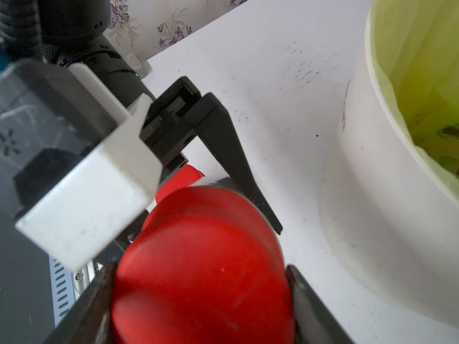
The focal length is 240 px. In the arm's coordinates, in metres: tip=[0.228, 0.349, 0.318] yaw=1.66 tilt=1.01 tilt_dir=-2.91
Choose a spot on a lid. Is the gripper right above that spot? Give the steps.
Lid: pixel (203, 274)
Going straight down, the gripper lands at: (204, 278)
Error right in the image ≈ 0.004 m
Error up in the image ≈ 0.001 m
Image right, in the arm's axes = (cos(yaw), sin(yaw)) = (cos(1.66), sin(1.66)) = (-0.089, 0.996)
Image up, in the arm's axes = (-sin(yaw), cos(yaw)) = (-0.996, -0.089)
Move = error right · image right + error up · image up = 0.004 · (-0.089, 0.996) + 0.001 · (-0.996, -0.089) = (-0.001, 0.004) m
Goal = tip + move = (0.228, 0.349) + (-0.001, 0.004) = (0.227, 0.353) m
Distance to move = √((-0.001)² + 0.004²) = 0.004 m
Lined up (within 0.02 m)? 0.004 < 0.02, so yes
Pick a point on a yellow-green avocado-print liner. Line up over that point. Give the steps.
Yellow-green avocado-print liner: pixel (453, 38)
Going straight down, the gripper lands at: (204, 278)
Error right in the image ≈ 0.217 m
Error up in the image ≈ 0.188 m
Image right, in the arm's axes = (cos(yaw), sin(yaw)) = (cos(1.66), sin(1.66)) = (-0.089, 0.996)
Image up, in the arm's axes = (-sin(yaw), cos(yaw)) = (-0.996, -0.089)
Move = error right · image right + error up · image up = 0.217 · (-0.089, 0.996) + 0.188 · (-0.996, -0.089) = (-0.207, 0.199) m
Goal = tip + move = (0.228, 0.349) + (-0.207, 0.199) = (0.021, 0.548) m
Distance to move = √((-0.207)² + 0.199²) = 0.287 m
Lined up to begin with (within 0.02 m)? 0.287 ≥ 0.02, so no
